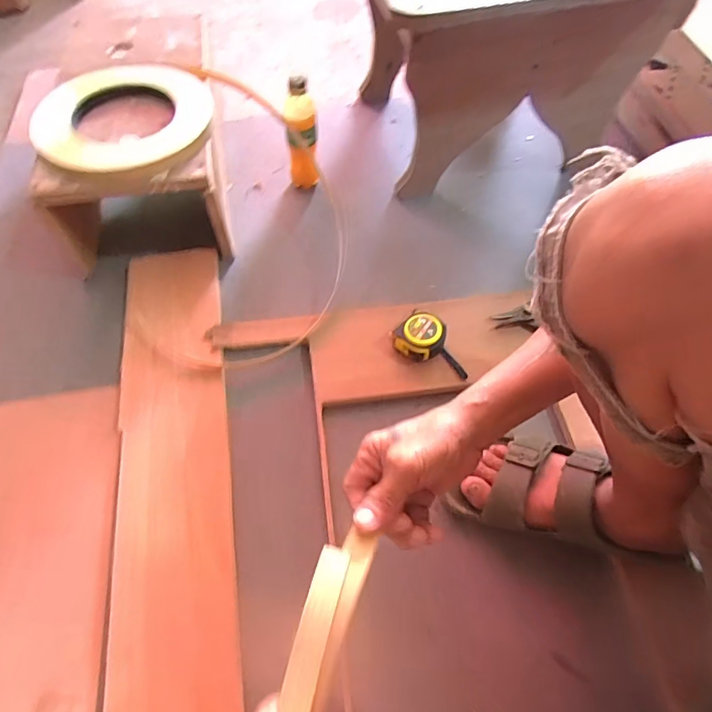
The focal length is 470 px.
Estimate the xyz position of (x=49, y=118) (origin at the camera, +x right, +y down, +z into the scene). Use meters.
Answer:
(-0.452, -0.349, 0.651)

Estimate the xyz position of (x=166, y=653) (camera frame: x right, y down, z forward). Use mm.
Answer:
(-202, 314, 496)

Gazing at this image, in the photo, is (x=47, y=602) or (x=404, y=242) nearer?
(x=47, y=602)

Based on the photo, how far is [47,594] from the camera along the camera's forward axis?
0.527 m

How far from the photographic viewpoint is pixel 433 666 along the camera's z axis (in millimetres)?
510

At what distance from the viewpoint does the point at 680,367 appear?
210 mm

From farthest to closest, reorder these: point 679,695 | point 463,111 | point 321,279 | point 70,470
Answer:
1. point 321,279
2. point 463,111
3. point 70,470
4. point 679,695

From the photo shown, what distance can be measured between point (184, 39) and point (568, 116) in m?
0.731

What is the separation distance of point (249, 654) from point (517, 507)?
330 millimetres

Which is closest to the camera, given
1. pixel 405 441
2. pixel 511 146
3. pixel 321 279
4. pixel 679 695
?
pixel 405 441

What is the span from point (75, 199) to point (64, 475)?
372 millimetres

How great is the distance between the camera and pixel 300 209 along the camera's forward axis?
86.3cm

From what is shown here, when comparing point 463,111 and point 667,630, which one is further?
point 463,111

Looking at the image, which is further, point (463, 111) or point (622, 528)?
point (463, 111)

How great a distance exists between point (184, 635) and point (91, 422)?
30.5cm

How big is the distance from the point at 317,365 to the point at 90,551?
35.5 centimetres

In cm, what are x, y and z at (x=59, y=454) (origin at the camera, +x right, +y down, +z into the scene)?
(-39.8, 13.0, 61.1)

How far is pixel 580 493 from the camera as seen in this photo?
0.510 metres

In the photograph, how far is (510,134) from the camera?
0.906 metres

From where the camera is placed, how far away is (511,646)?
0.514 metres

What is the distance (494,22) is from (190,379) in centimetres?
60.2

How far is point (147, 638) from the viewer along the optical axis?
50.0 centimetres

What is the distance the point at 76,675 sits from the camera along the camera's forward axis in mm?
495
